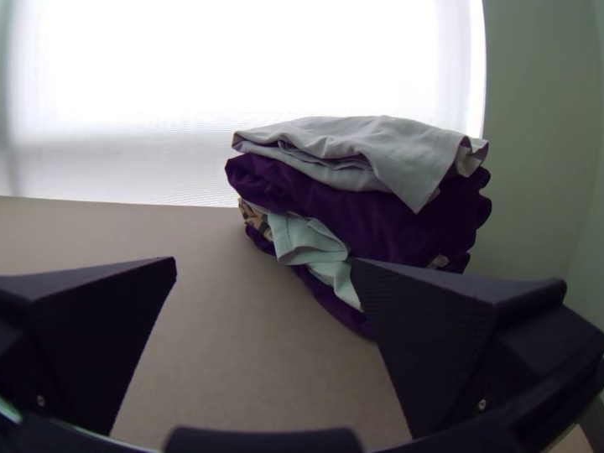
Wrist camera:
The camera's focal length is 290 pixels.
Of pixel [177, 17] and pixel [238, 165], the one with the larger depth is pixel [177, 17].
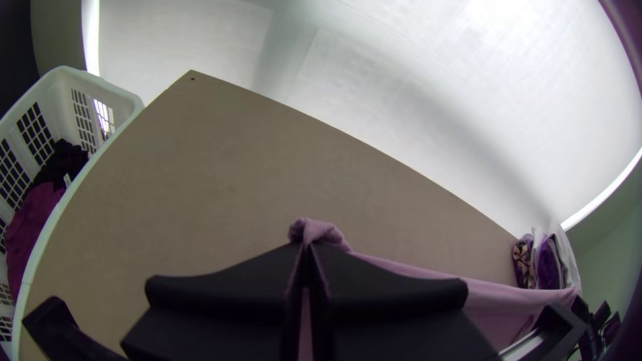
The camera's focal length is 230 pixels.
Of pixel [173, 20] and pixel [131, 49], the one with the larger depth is pixel [131, 49].
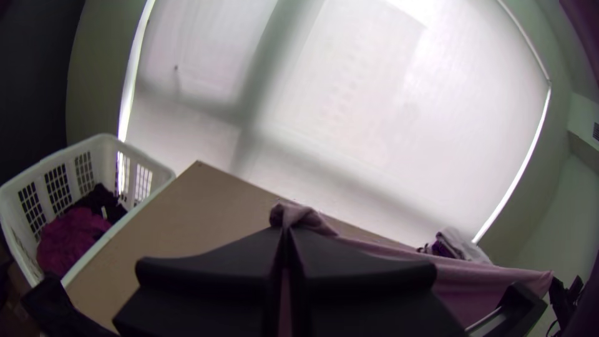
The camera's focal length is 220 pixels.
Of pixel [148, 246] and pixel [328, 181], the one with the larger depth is pixel [328, 181].
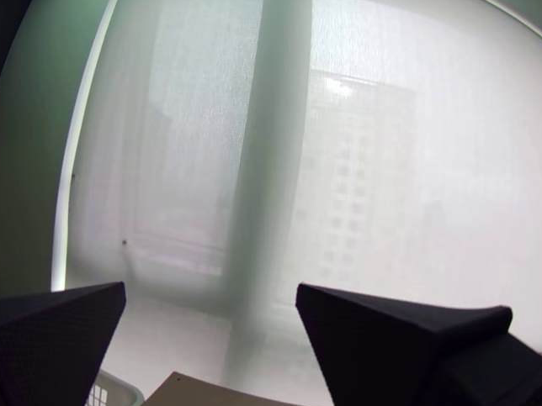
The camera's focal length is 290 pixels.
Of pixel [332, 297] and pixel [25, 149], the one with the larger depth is pixel [25, 149].
